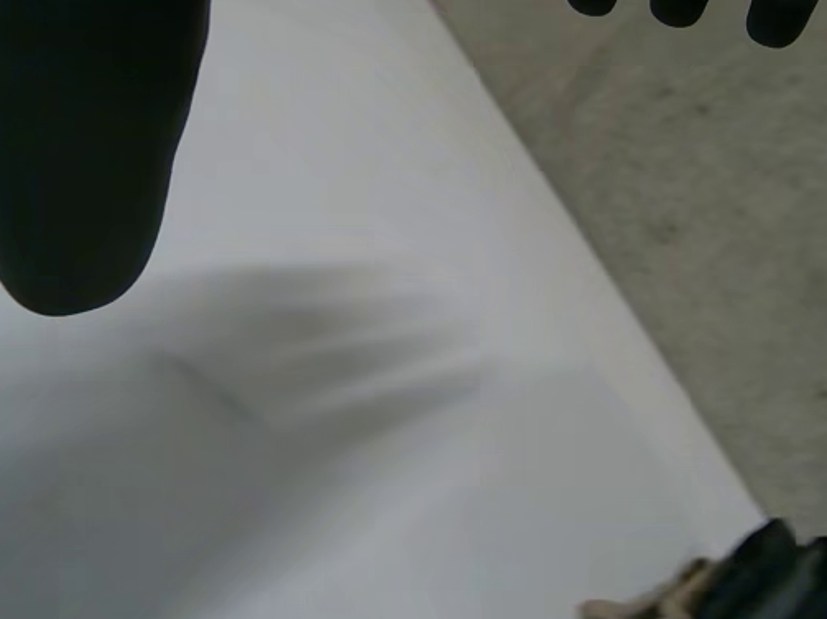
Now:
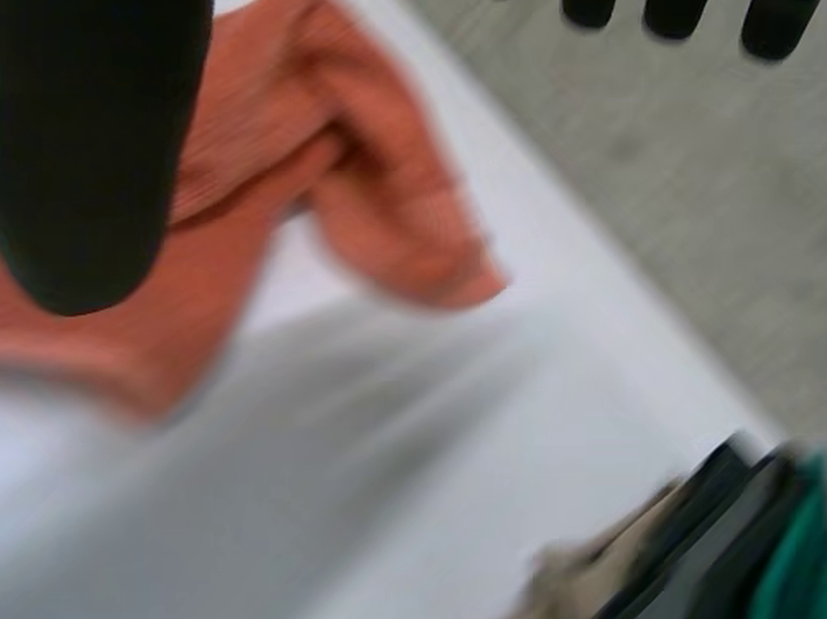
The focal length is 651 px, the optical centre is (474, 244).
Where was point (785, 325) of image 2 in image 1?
[799, 428]
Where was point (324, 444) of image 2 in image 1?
[401, 460]
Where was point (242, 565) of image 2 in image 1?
[330, 563]
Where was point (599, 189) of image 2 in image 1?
[630, 268]
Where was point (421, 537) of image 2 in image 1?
[482, 570]
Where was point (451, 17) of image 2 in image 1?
[509, 85]
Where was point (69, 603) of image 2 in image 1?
[183, 567]
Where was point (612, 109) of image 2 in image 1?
[654, 194]
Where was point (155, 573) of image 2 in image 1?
[256, 554]
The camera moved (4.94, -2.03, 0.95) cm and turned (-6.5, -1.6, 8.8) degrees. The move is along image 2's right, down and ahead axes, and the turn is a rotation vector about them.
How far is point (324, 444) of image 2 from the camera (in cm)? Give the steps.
Same point in image 1: (401, 460)
Lens distortion: small
With the camera's turn undone = (401, 460) rotated by (6.5, 1.6, -8.8) degrees = (448, 387)
Disparity in x = 448 - 324 = 124 px
Pixels from centre = 448 - 474 = -26 px
Depth = (focal length * move right - pixels from centre * move ahead) / disparity = (651 * 4.94 - (-26) * 0.95) / 124 = (3215.94 - (-24.7)) / 124 = 3240.64 / 124 = 26.1 cm
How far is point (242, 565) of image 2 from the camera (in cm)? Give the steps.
Same point in image 1: (330, 563)
Lens distortion: small
With the camera's turn undone = (330, 563) rotated by (6.5, 1.6, -8.8) degrees = (398, 490)
Disparity in x = 398 - 242 = 156 px
Pixels from centre = 398 - 474 = -76 px
Depth = (focal length * move right - pixels from centre * move ahead) / disparity = (651 * 4.94 - (-76) * 0.95) / 156 = (3215.94 - (-72.2)) / 156 = 3288.14 / 156 = 21.1 cm
